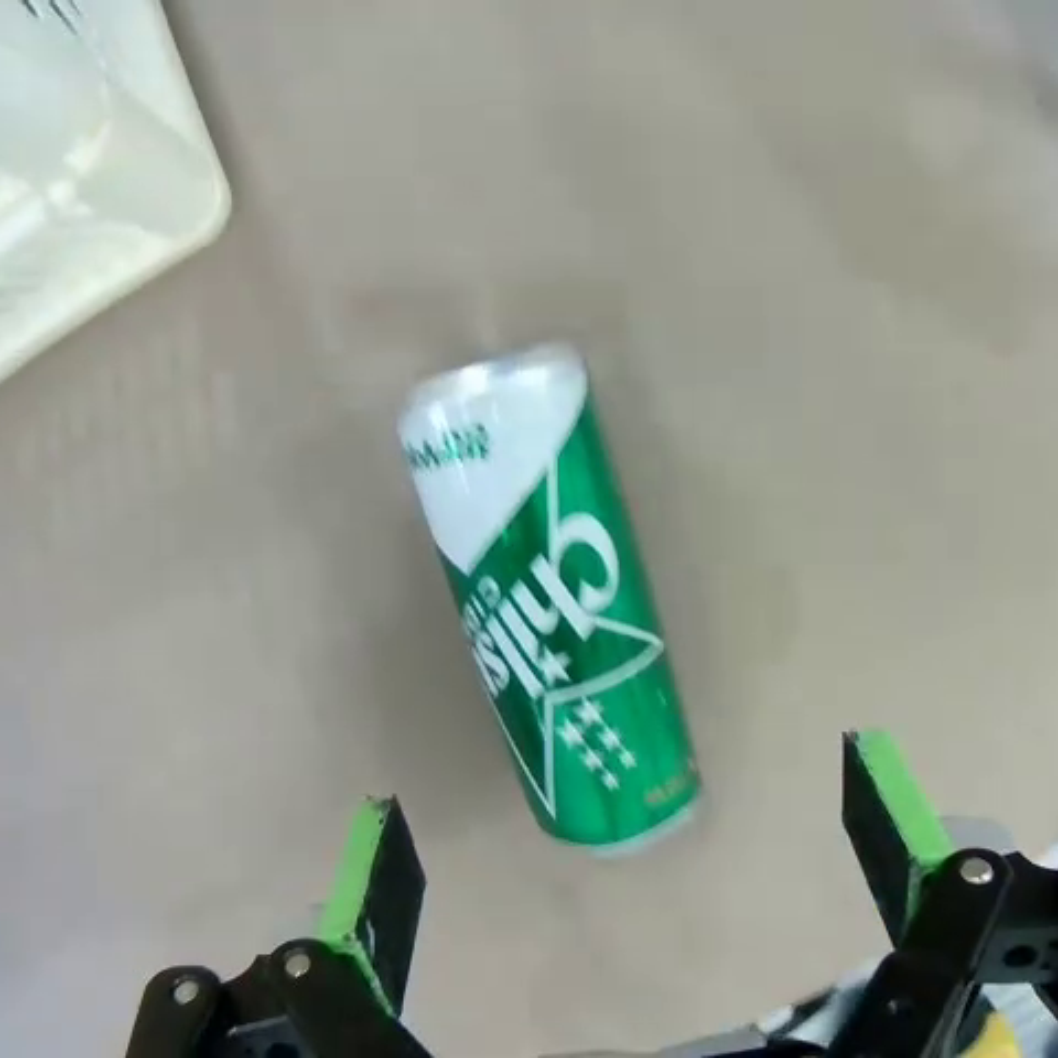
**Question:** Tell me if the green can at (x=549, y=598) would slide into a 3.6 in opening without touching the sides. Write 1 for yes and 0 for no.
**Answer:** 1

